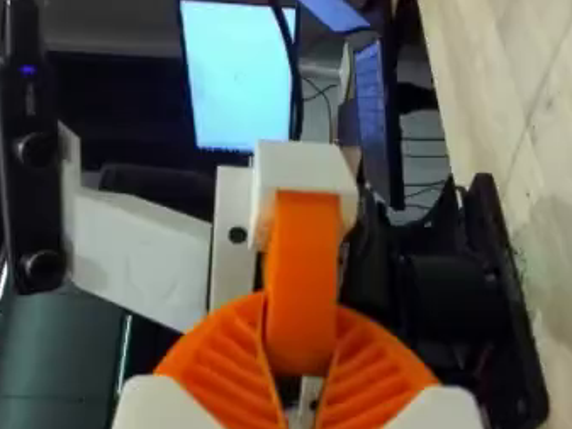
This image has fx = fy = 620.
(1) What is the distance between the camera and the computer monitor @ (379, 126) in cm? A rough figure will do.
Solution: 95cm.
